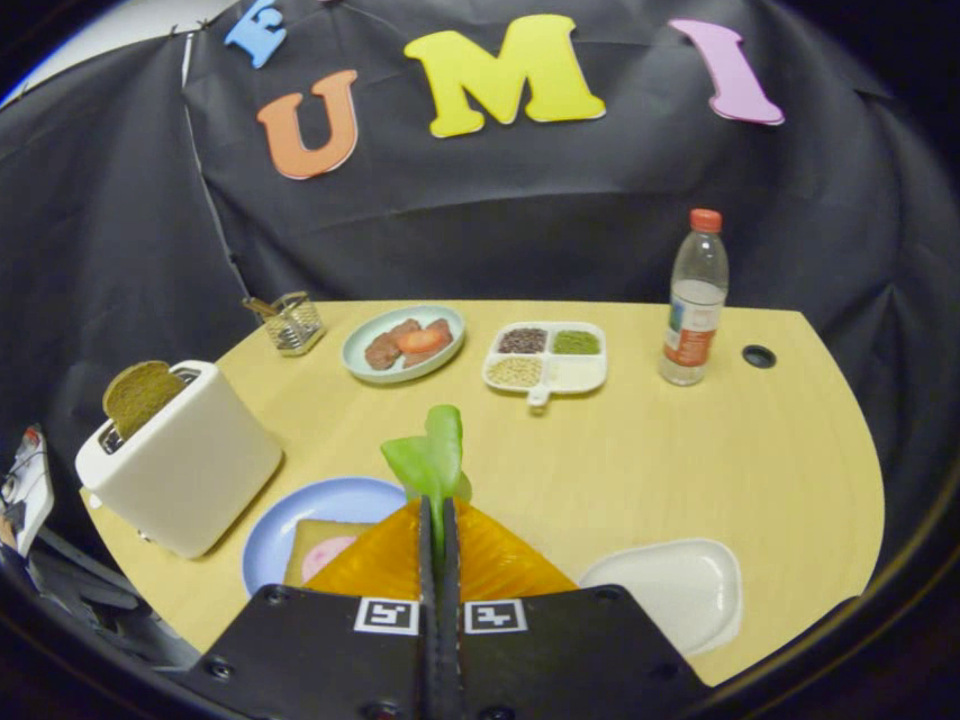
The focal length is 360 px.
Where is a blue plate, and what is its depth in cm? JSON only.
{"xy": [351, 497], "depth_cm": 32.2}
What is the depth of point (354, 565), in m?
0.08
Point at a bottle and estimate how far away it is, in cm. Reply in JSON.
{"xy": [700, 263], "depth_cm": 29.6}
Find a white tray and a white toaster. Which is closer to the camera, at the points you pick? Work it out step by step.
White tray: pixel (561, 365), depth ~ 45.2 cm
White toaster: pixel (177, 477), depth ~ 24.8 cm
Comparison: 24.8 < 45.2
Closer: white toaster
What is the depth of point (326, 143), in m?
0.69
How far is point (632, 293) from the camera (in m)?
0.68
